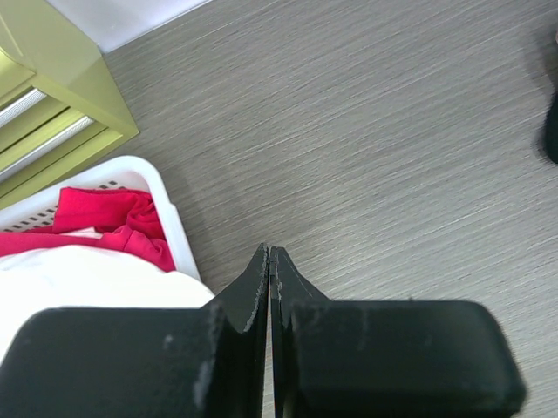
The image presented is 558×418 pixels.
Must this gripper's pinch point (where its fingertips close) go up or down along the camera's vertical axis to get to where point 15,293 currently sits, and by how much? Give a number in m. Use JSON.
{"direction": "down", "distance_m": 0.043}

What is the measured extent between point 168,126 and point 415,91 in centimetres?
29.3

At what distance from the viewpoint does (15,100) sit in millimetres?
295

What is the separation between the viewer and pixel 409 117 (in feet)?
1.228

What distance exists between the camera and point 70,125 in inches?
14.07

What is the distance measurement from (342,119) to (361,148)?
0.040 meters

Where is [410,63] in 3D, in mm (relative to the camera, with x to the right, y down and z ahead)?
(146, -166, 381)

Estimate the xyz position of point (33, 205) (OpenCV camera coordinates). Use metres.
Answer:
(-0.237, -0.005, 0.326)

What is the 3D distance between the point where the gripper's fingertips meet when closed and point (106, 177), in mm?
235

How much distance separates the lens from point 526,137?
1.152ft

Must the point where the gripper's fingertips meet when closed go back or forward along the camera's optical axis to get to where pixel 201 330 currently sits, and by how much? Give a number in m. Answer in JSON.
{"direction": "back", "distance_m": 0.116}

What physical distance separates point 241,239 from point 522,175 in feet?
0.994

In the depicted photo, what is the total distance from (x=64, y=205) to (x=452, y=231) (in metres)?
0.381

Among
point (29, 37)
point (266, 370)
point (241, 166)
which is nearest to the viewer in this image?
point (266, 370)

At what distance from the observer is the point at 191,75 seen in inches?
16.79

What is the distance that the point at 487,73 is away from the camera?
0.365 metres

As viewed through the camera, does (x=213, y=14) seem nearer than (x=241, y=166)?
No

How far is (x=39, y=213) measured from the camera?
1.095ft

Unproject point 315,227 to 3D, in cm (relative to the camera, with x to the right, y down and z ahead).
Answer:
(3.9, 1.9, 37.7)

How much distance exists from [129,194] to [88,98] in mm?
109

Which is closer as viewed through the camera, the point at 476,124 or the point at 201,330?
the point at 201,330

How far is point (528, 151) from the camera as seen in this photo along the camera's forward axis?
349 millimetres

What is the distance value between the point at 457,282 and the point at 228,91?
333 millimetres

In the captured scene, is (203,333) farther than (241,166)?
No

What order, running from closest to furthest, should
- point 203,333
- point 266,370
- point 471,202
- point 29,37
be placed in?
point 203,333, point 266,370, point 29,37, point 471,202

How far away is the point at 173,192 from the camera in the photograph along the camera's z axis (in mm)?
411

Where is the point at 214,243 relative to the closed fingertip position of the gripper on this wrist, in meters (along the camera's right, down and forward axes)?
(-0.071, 0.019, 0.245)
